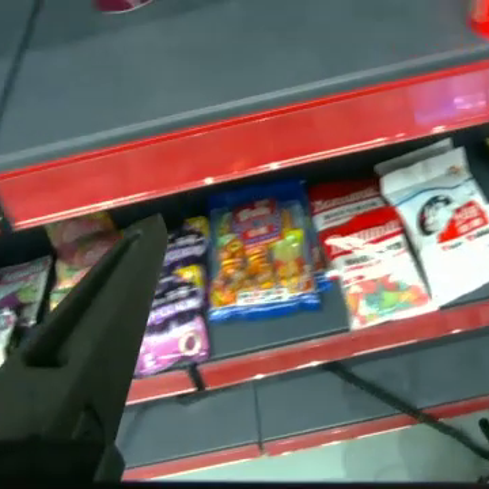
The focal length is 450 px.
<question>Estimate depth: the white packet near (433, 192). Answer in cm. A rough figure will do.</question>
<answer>I'd say 67 cm.</answer>
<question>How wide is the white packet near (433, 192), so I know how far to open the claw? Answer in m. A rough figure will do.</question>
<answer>It measures about 0.12 m.</answer>
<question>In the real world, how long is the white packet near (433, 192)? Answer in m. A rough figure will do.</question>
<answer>0.21 m, roughly.</answer>
